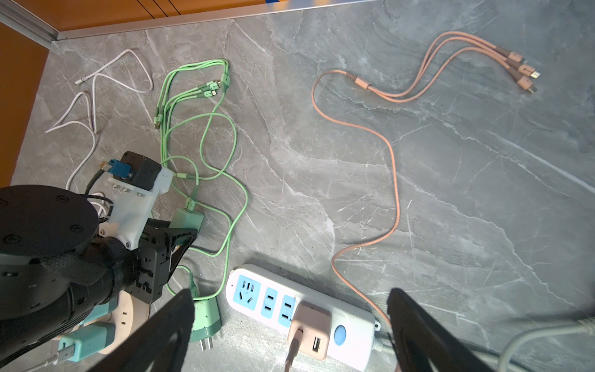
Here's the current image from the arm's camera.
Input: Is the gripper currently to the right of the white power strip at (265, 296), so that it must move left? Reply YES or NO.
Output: YES
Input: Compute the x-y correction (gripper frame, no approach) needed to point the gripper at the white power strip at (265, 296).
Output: 3.5 cm left, 15.8 cm down
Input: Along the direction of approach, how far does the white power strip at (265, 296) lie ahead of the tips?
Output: approx. 11.7 cm
